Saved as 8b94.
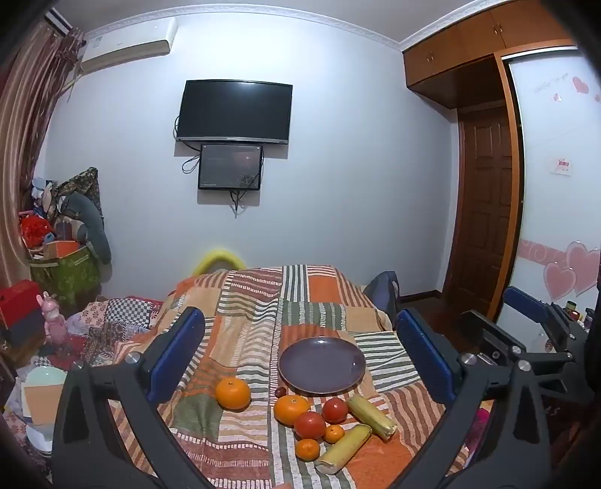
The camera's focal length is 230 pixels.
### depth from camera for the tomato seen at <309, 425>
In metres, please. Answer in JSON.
{"value_m": 0.26}

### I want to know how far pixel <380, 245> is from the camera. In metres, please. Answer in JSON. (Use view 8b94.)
{"value_m": 1.84}

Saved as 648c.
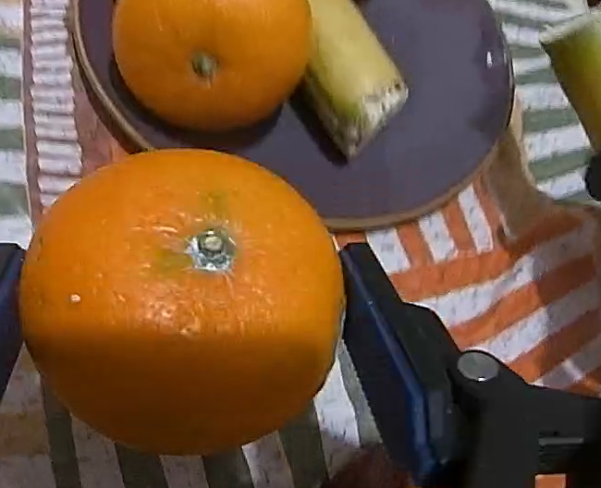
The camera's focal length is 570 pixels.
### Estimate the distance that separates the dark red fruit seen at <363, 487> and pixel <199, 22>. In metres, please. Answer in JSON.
{"value_m": 0.15}

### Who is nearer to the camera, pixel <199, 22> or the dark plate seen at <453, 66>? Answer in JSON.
{"value": "pixel <199, 22>"}

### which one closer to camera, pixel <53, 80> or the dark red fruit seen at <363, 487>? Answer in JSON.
{"value": "dark red fruit seen at <363, 487>"}

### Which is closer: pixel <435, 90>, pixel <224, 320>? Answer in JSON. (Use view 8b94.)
{"value": "pixel <224, 320>"}

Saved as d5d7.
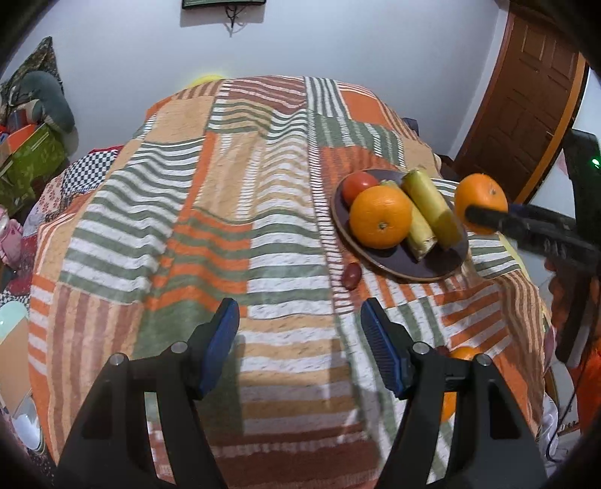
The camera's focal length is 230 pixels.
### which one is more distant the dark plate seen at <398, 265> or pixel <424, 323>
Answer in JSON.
{"value": "dark plate seen at <398, 265>"}

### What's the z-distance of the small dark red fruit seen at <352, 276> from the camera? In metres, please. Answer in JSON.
{"value_m": 0.21}

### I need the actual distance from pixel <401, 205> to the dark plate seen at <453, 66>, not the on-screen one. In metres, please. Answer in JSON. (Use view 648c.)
{"value_m": 0.09}

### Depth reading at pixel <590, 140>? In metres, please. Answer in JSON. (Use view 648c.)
{"value_m": 0.18}

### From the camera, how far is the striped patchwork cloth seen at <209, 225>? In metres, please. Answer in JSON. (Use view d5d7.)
{"value_m": 0.23}

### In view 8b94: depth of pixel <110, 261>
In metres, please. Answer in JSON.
{"value_m": 1.25}

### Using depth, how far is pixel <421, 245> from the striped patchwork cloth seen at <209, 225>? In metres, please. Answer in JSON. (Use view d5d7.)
{"value_m": 0.23}

